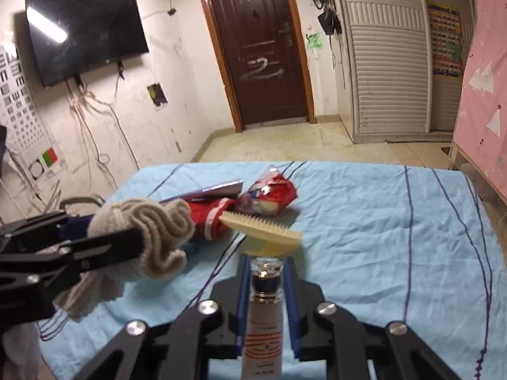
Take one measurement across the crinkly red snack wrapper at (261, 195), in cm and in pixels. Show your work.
Real span ≈ 4.4 cm
Opposite edges: (252, 184), (278, 214)
Span in pixels = √((278 - 252)² + (214 - 184)²) = 40 px
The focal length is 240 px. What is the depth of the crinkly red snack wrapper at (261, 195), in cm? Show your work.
Depth = focal length · real span / span in pixels = 240 · 4.4 / 40 = 26.4 cm
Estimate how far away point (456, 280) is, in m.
0.143
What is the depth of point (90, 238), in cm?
9.9
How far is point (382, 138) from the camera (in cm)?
181.6
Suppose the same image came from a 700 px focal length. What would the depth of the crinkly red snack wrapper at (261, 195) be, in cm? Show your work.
Depth = focal length · real span / span in pixels = 700 · 4.4 / 40 = 77.0 cm
